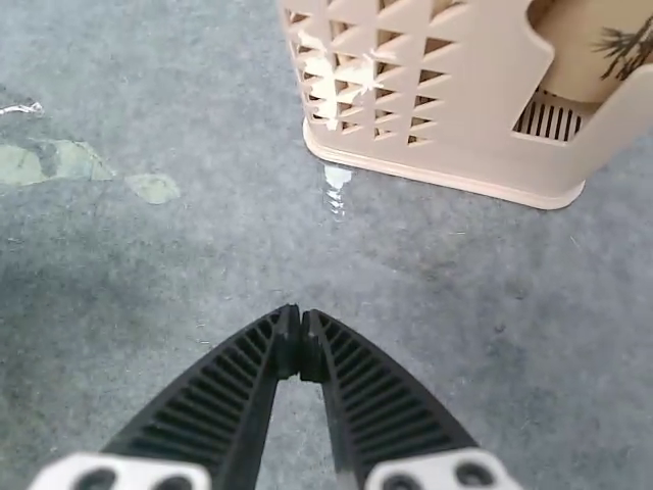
Need to know if the basket at (460, 143) is further from the camera than the point at (300, 132).
=> no
the depth at the point at (39, 396) in cm? Roughly is fine.
=> Its depth is about 22cm.
I'd like the distance from the camera to the point at (468, 345). (Unit: cm) Roughly is fine.
=> Estimated at 21cm.
Range to the point at (70, 242) in cm? Roughly is fine.
=> Approximately 24cm.
Distance of the basket at (460, 143) relative to the point at (263, 196) in cm? Roughly is fine.
=> Straight line: 10cm.
If I'm looking through this camera, how far away is the point at (199, 183) in cm? Roughly is fine.
=> 24cm or so.
Estimate the distance between the camera and the point at (368, 141). (Unit: cm) Roughly is fine.
=> That's 21cm.
